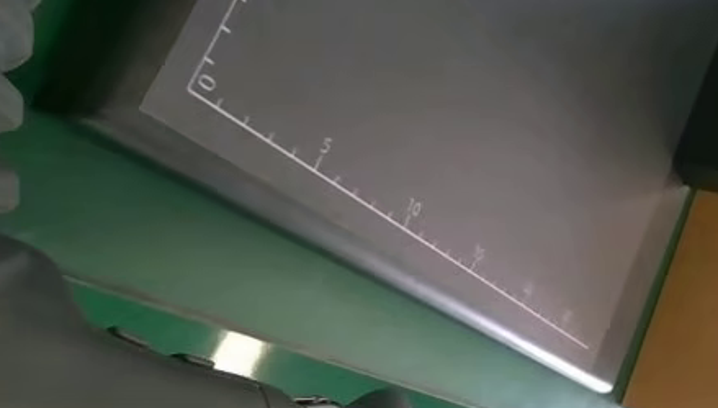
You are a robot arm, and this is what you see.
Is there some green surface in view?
Yes, there is a green surface around the grey panel.
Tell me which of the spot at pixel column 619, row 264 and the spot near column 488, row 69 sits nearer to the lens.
The spot near column 488, row 69
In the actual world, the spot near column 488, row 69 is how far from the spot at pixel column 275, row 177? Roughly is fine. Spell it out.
Eleven centimetres
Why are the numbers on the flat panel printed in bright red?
The numbers aren't red; they're white or pale grey.
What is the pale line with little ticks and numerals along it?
A measuring scale
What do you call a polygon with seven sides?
A heptagon
